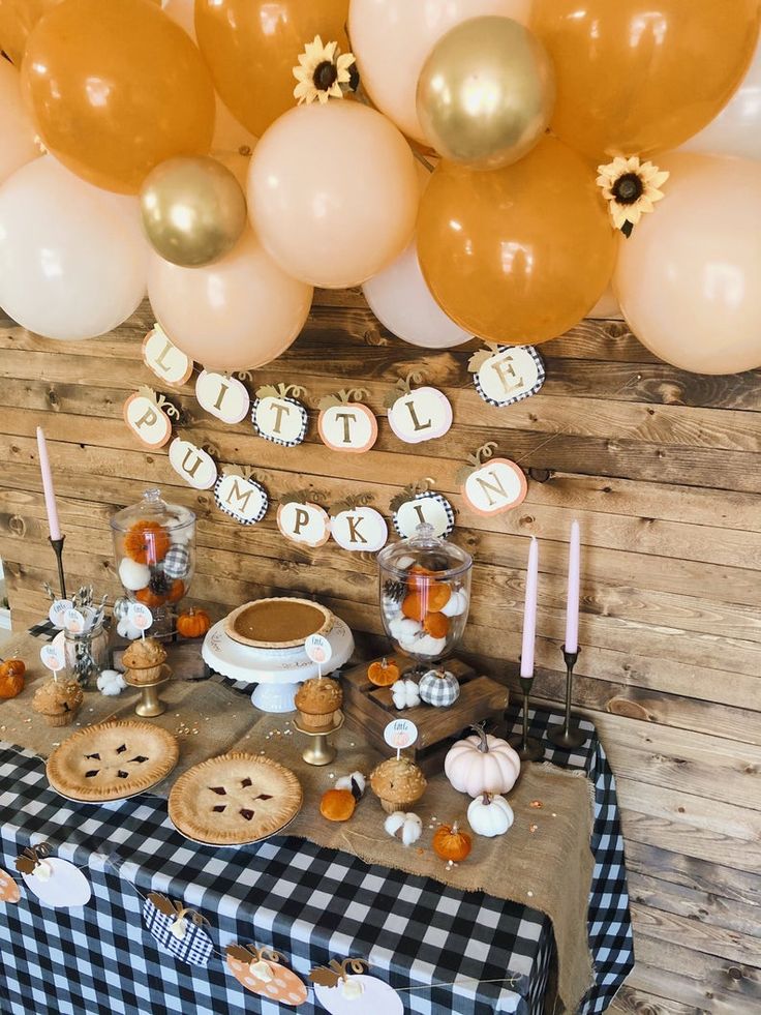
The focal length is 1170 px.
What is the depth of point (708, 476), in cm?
219.0
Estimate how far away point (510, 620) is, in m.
2.48
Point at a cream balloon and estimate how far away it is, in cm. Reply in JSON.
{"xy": [333, 192], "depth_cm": 167.3}
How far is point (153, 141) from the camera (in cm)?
174.0
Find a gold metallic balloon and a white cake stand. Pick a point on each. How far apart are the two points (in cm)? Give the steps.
Gold metallic balloon: pixel (486, 93), depth ~ 146.4 cm
White cake stand: pixel (272, 664), depth ~ 235.0 cm
Gap in the image plane ~ 90.5 cm
Depth gap = 235.0 - 146.4 = 88.6 cm
Straight-line distance = sqrt(gap in the image plane**2 + depth gap**2) = sqrt(90.5**2 + 88.6**2) = 126.6 cm
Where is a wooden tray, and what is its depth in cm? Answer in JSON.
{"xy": [422, 714], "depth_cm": 221.4}
